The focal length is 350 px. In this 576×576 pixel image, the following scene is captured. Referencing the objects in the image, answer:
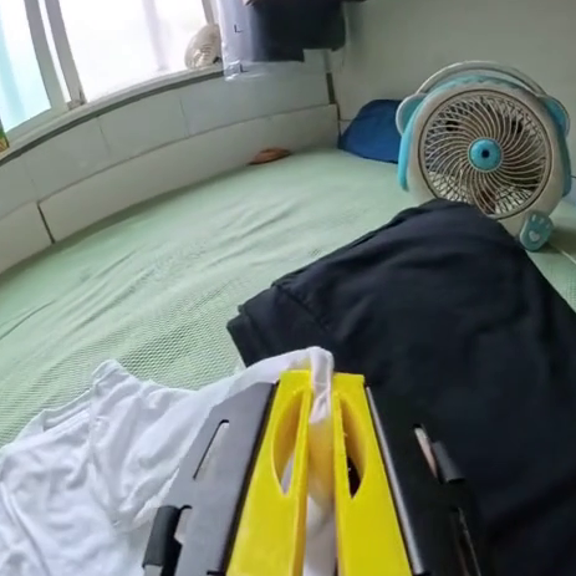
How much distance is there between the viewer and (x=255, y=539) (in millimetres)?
57

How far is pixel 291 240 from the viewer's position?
2.435ft

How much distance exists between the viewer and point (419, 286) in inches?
11.43

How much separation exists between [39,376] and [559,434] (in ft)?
2.423

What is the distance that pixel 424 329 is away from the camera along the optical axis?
0.833 ft

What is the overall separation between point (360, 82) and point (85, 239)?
4.303ft

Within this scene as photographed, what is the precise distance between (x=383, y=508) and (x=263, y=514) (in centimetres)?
2.6

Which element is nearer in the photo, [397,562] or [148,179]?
[397,562]

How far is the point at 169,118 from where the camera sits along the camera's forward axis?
145.9 cm

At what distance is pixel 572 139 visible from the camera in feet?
2.471

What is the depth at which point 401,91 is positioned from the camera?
1275mm

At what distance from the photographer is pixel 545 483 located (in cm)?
14.2

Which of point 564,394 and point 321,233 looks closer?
point 564,394

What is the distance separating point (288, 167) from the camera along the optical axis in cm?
138.2

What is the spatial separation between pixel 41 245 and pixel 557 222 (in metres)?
1.824

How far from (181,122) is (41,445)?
1458 millimetres

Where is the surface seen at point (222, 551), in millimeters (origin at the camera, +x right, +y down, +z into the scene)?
(-15, 50, 55)

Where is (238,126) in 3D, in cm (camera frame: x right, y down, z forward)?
(-23.7, -75.1, 157.5)

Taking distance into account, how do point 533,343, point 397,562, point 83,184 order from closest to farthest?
point 397,562 → point 533,343 → point 83,184

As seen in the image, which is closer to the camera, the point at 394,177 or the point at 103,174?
the point at 394,177

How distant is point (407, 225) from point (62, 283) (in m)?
0.980

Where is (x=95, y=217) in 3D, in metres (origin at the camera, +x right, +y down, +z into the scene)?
(-0.843, -0.349, 1.452)

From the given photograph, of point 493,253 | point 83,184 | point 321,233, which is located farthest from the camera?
point 83,184
